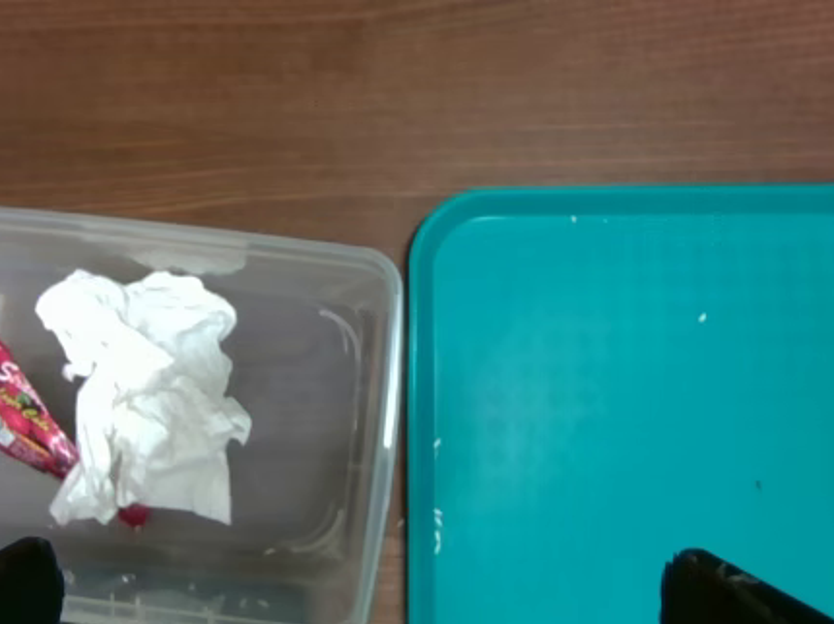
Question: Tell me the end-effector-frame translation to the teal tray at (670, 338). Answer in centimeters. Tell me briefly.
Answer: Move the gripper 18.7cm right, 9.0cm down and 27.8cm forward.

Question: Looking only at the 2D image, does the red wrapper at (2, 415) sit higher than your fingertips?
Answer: Yes.

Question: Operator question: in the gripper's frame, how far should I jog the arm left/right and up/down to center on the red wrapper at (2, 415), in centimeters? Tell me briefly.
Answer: The gripper should go 20.4cm left and 11.6cm down.

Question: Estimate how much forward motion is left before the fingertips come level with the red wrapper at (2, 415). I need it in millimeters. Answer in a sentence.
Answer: The red wrapper at (2, 415) lies ahead of the gripper tips, along the gripper axis, by 230mm.

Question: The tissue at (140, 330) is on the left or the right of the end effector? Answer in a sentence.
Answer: Aligning the TCP with the tissue at (140, 330) requires a shift to the left.

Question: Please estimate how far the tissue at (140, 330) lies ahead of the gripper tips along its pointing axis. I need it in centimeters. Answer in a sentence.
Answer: Along where the gripper points, the separation between its tips and the tissue at (140, 330) is 25.0cm.

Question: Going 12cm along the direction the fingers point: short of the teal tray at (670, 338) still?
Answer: Yes

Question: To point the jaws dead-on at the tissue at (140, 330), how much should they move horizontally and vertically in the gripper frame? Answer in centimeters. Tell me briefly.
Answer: You'd move 12.5cm left and 7.3cm down.

